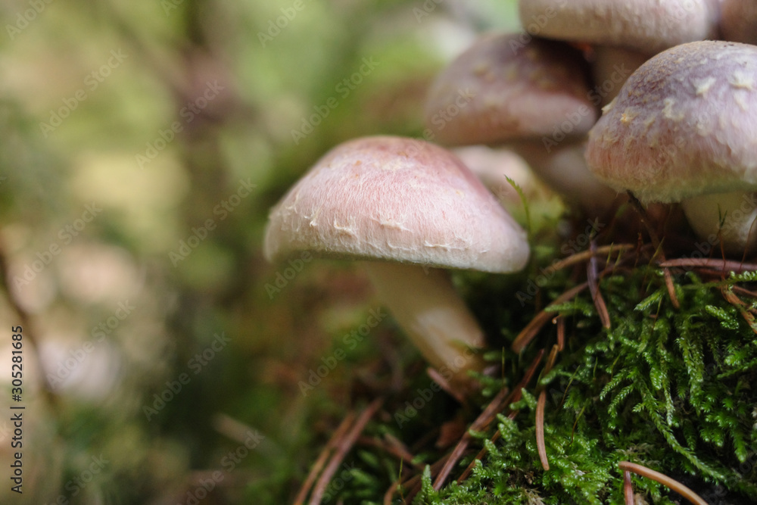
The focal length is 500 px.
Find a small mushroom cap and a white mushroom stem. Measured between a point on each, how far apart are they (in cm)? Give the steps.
Small mushroom cap: at (395, 209), depth: about 6.4 cm
White mushroom stem: at (430, 316), depth: about 8.1 cm
Gap in the image plane: about 1.7 cm
Depth gap = 8.1 - 6.4 = 1.7 cm
Straight-line distance = sqrt(gap in the image plane^2 + depth gap^2) = sqrt(1.7^2 + 1.7^2) = 2.4 cm
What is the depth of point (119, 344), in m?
0.118
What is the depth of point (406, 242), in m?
0.063
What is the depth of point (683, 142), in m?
0.051
